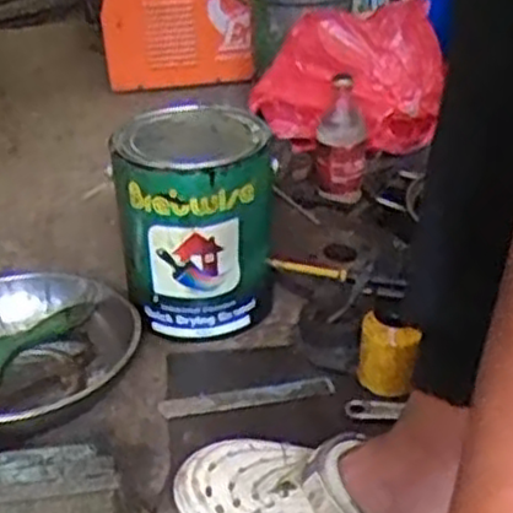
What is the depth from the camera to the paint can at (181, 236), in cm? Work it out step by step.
Opposite edges: (193, 104), (193, 342)
True size parallel to the image plane ≈ 25.5 cm
Size in the image = 342 - 104 = 238 px
Focal length ≈ 860 px
Depth = focal length · true size / size in the image = 860 · 25.5 / 238 = 92.1 cm
